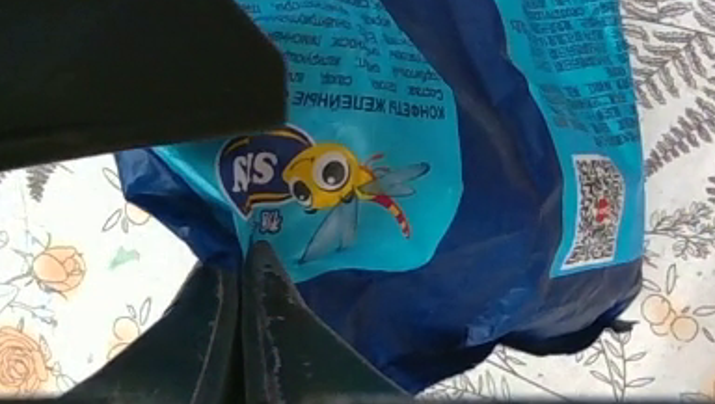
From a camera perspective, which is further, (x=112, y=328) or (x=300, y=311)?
(x=112, y=328)

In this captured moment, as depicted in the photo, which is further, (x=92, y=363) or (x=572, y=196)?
(x=92, y=363)

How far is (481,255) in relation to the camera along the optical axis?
0.17m

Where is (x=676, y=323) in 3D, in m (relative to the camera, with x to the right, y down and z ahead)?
(0.100, 0.038, 0.273)

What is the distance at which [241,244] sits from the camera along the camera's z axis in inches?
5.21

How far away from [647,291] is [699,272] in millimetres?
17

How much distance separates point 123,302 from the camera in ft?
0.89

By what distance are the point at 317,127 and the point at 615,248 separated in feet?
0.30

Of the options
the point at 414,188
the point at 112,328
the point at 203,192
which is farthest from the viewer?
the point at 112,328

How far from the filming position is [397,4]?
6.73 inches

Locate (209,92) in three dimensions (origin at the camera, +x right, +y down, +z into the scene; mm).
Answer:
(-23, -17, 120)

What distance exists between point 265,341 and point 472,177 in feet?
0.27

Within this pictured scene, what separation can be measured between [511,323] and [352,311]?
0.143 feet

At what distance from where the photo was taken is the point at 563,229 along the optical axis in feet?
0.62

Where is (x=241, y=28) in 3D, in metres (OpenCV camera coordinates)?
(-0.018, -0.027, 0.121)

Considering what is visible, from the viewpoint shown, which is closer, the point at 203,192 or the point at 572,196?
the point at 203,192

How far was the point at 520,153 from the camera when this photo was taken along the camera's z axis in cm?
18.3

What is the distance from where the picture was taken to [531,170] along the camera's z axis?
0.603 feet

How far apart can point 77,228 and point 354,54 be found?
6.17 inches

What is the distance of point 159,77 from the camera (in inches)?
4.45

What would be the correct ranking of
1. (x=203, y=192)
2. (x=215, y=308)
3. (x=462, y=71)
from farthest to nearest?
(x=462, y=71)
(x=203, y=192)
(x=215, y=308)

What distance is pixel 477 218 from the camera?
6.60 inches

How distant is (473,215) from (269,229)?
0.05 m
